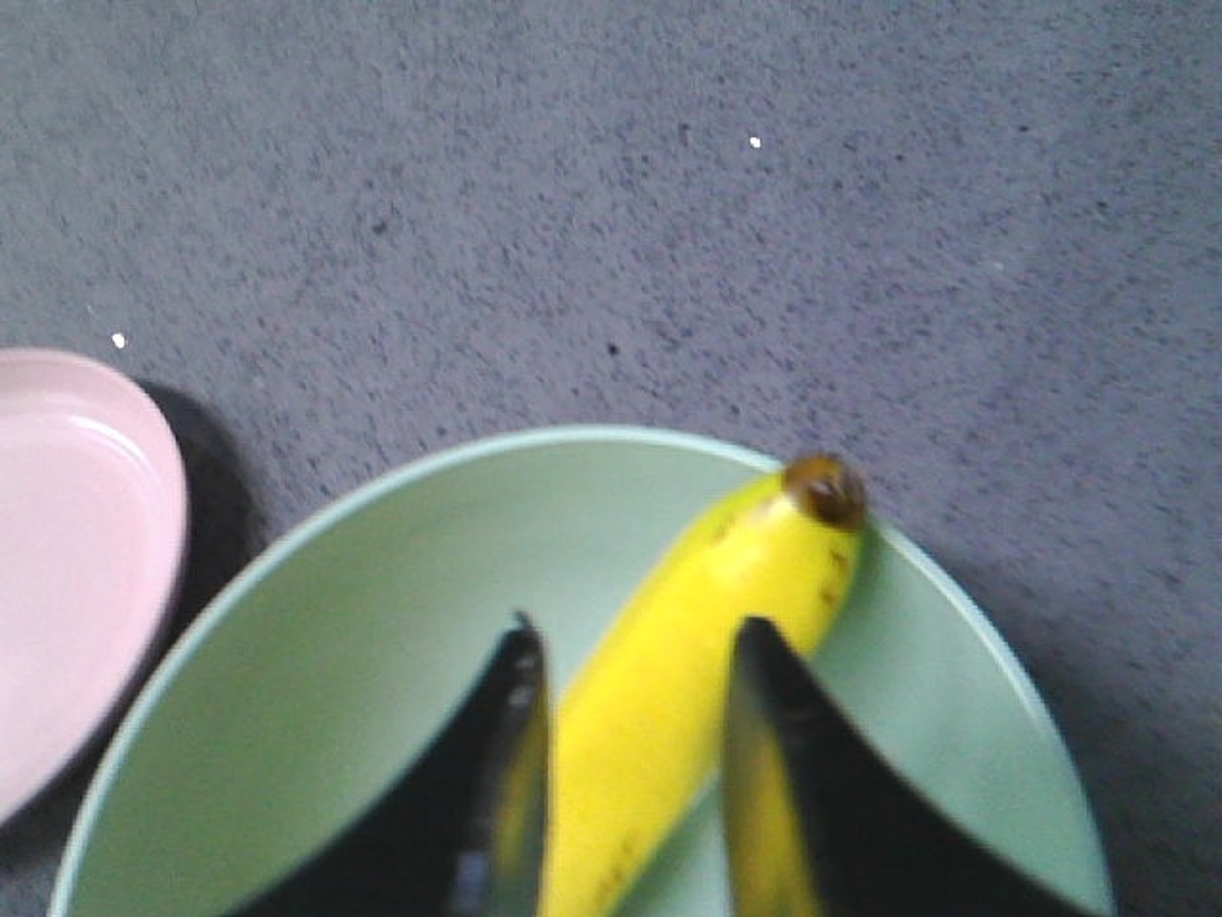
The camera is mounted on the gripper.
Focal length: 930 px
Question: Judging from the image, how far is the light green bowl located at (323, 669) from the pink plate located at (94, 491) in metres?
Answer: 0.163

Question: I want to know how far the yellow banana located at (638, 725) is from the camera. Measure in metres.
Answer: 0.205

